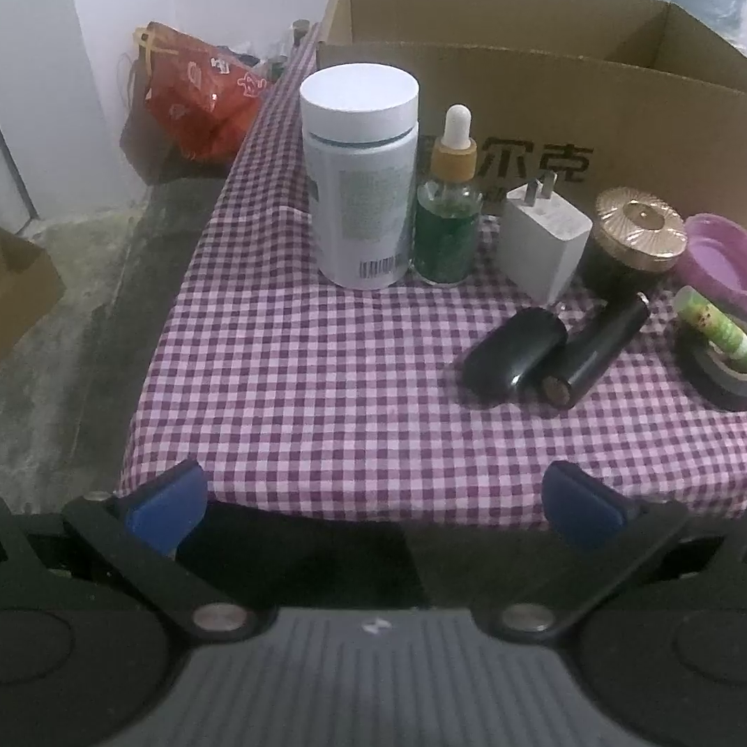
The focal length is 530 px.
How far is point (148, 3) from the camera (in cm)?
103.9
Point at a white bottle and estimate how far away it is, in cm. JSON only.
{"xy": [360, 176], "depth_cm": 22.0}
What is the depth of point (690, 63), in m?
0.359
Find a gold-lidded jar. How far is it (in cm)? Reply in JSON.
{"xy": [639, 238], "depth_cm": 24.9}
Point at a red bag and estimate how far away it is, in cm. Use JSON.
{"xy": [199, 92], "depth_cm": 92.6}
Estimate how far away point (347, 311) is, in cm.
27.1
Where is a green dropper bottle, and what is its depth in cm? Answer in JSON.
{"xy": [448, 204], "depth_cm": 24.2}
